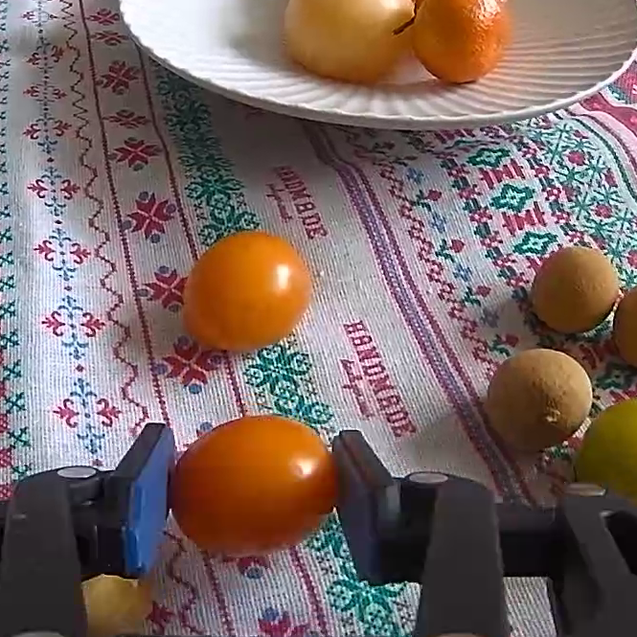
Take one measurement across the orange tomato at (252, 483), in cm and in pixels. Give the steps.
Physical span ≈ 2.7 cm
Edge pixels: (231, 420), (274, 549)
Apparent span = √((274 − 231)² + (549 − 420)²) = 136 px
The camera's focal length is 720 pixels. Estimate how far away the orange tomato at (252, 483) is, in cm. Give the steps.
Depth = focal length × physical span ÷ apparent span = 720 × 2.7 ÷ 136 = 14.3 cm
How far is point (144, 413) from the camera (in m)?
0.188
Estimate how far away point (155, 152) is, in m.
0.245
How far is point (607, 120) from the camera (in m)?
0.242
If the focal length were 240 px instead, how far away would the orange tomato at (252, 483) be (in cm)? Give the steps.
Depth = focal length × physical span ÷ apparent span = 240 × 2.7 ÷ 136 = 4.8 cm
